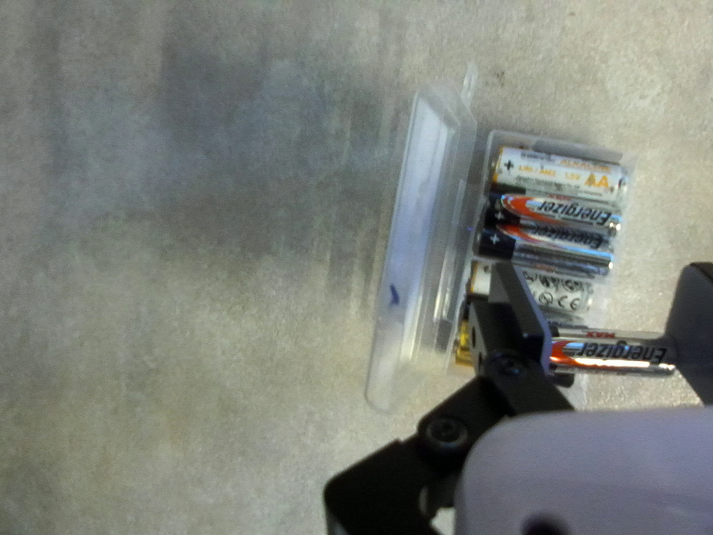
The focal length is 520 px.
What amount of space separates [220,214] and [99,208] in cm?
6.2

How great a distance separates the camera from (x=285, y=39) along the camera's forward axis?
238mm

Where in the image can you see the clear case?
(410, 248)

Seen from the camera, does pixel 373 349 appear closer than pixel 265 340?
Yes

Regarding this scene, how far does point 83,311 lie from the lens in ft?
0.878

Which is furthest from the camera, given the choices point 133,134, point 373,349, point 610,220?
point 133,134

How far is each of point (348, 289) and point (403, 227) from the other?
0.297 ft

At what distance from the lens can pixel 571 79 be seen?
21.2 cm

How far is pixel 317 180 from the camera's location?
0.238 metres

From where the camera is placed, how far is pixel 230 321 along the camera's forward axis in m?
0.251

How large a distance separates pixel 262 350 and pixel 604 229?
15.8 cm

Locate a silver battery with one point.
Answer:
(611, 352)

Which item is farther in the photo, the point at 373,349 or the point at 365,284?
the point at 365,284

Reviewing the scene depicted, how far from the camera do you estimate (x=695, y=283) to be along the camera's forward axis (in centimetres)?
13.8

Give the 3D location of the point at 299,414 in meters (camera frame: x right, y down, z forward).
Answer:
(-0.026, 0.069, 0.246)

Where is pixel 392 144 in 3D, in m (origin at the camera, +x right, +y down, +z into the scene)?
(0.016, -0.054, 0.229)

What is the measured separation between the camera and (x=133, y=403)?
0.264m

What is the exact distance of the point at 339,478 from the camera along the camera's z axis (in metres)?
0.097

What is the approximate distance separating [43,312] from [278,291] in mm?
123
